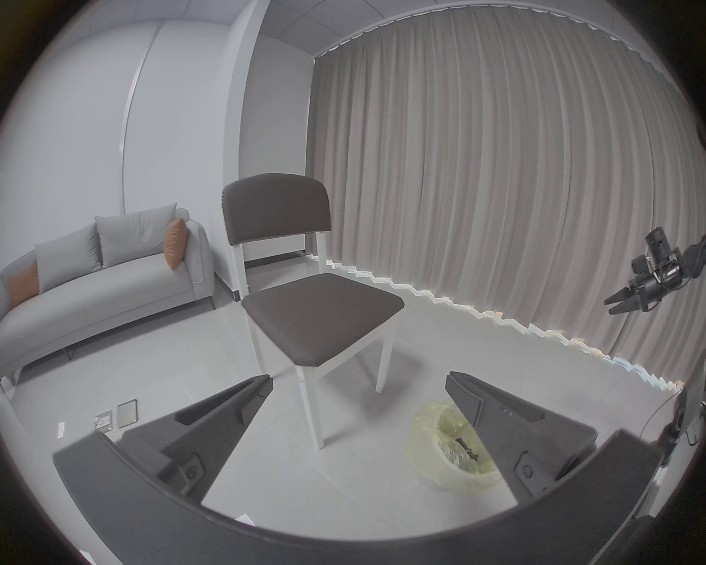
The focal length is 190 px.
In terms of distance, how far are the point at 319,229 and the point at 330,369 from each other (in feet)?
1.615

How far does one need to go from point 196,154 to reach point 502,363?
2782mm

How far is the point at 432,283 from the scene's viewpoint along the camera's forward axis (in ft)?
5.258

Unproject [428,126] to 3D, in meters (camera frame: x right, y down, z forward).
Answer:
(0.624, -1.309, 1.261)

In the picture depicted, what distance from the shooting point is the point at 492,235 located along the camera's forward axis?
3.938 feet

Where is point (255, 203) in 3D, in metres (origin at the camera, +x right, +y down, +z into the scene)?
(-0.290, -0.232, 0.499)

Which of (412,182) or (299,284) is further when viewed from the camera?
(412,182)

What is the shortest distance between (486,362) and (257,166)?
2.631 metres

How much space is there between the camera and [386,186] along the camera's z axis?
1624 millimetres

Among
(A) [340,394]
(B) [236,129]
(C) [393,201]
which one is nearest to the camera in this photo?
(A) [340,394]

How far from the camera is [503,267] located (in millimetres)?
1213

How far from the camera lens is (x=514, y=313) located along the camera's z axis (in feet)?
3.964

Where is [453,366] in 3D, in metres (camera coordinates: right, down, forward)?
(0.512, 0.432, 0.863)

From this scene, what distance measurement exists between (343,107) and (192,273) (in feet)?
7.175

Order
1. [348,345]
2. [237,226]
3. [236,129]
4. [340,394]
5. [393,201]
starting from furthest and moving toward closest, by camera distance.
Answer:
1. [393,201]
2. [236,129]
3. [340,394]
4. [237,226]
5. [348,345]

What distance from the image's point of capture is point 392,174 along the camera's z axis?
5.178ft

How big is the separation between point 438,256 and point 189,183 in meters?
2.376

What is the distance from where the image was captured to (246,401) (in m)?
0.073

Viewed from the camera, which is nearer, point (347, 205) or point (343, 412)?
point (343, 412)

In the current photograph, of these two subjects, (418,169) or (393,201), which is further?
(393,201)

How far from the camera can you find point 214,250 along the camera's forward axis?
54.73 inches

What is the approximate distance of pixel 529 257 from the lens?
1060 mm

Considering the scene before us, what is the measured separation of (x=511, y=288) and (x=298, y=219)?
1514mm
